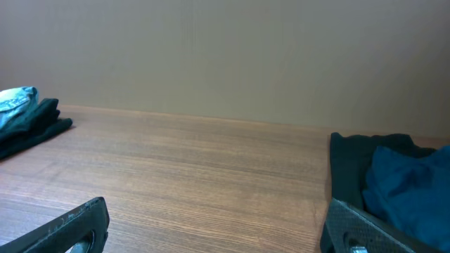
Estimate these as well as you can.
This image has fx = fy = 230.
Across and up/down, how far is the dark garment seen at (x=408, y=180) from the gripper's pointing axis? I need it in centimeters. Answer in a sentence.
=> Aligning the claw with the dark garment seen at (x=408, y=180) in the gripper's frame takes 29.0 centimeters right and 15.3 centimeters down.
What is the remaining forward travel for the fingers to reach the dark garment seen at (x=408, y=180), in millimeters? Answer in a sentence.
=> The approach-axis offset between the TCP and the dark garment seen at (x=408, y=180) is 217 millimeters.
